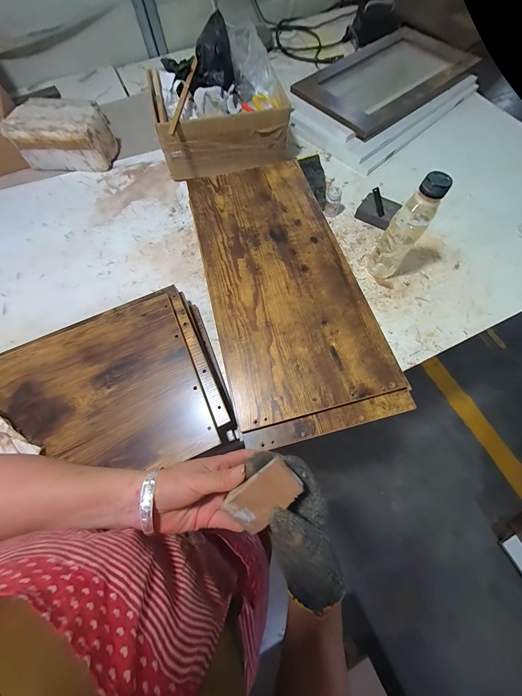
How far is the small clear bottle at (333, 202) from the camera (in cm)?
59.7
